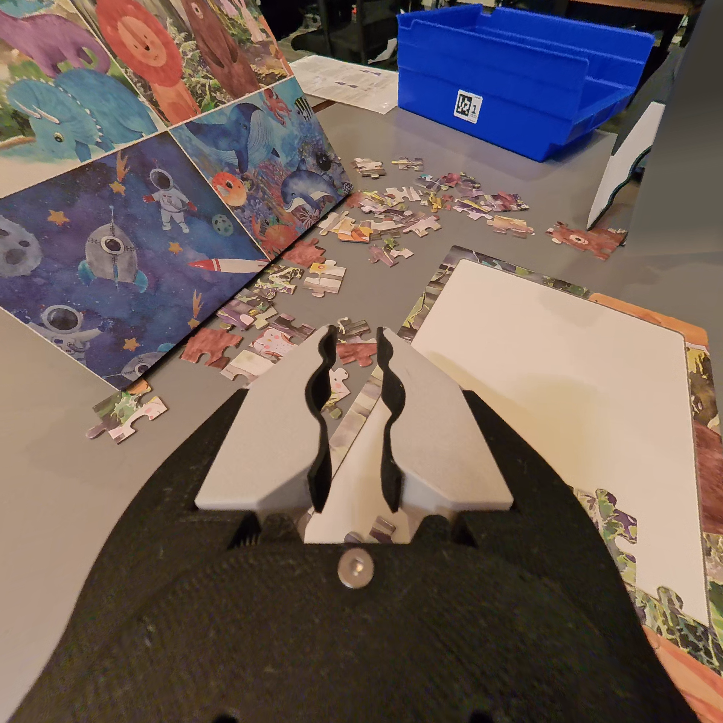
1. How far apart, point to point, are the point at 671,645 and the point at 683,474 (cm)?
About 9.2 cm.
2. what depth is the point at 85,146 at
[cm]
About 18.4 cm.
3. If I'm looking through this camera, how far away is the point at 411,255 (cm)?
About 29.0 cm.
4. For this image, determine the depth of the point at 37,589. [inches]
About 5.6 in.
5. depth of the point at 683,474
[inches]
About 7.1 in.
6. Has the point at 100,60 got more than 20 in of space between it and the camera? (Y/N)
N.
